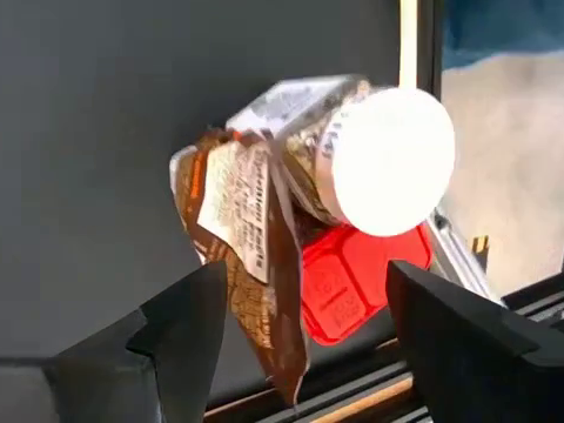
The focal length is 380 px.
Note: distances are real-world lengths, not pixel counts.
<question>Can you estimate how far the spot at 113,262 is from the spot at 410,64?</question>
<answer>Close to 0.204 m.</answer>
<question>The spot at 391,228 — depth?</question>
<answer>About 0.117 m.</answer>
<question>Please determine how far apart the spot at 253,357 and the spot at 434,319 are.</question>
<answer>0.188 m or so.</answer>
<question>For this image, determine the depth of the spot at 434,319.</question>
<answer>About 0.079 m from the camera.</answer>
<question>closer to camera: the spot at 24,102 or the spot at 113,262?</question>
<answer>Pretty sure it's the spot at 24,102.</answer>
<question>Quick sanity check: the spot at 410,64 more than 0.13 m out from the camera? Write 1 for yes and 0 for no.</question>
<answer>1</answer>
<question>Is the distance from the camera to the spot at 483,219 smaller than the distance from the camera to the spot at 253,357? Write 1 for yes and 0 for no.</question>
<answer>0</answer>
